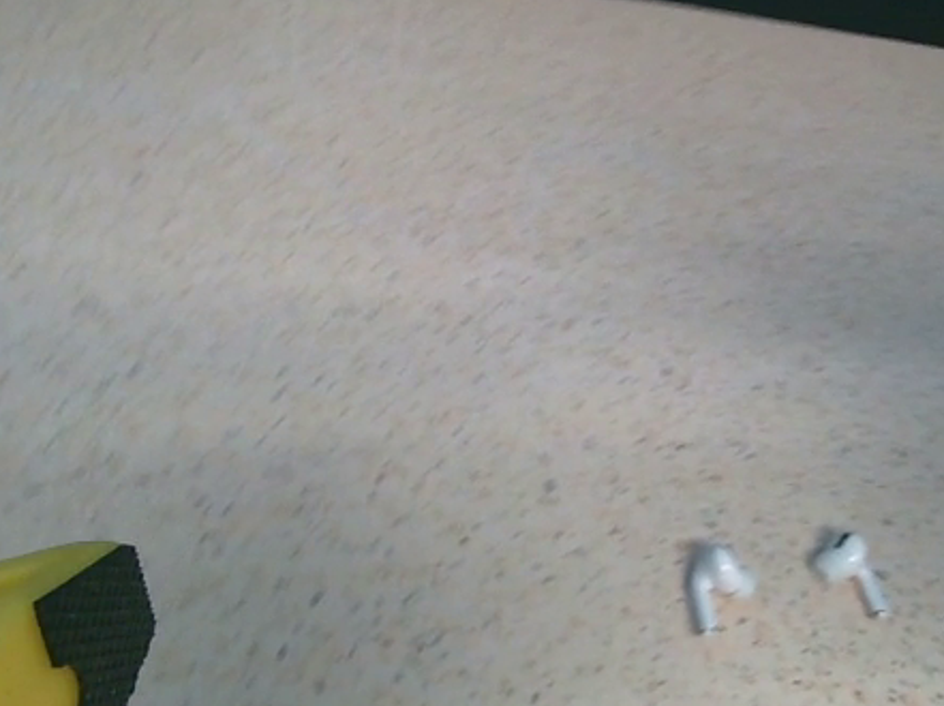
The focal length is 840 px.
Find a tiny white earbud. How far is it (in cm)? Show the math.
Location: (840, 561)
Edge pixels: (831, 546), (887, 602)
Span in the image = √((887 - 831)² + (602 - 546)²) = 79 px
True span ≈ 3.0 cm
Depth = focal length · true span / span in the image = 840 · 3.0 / 79 = 31.9 cm
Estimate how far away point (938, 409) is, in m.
0.400
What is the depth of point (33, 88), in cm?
40.7
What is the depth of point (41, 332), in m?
0.315
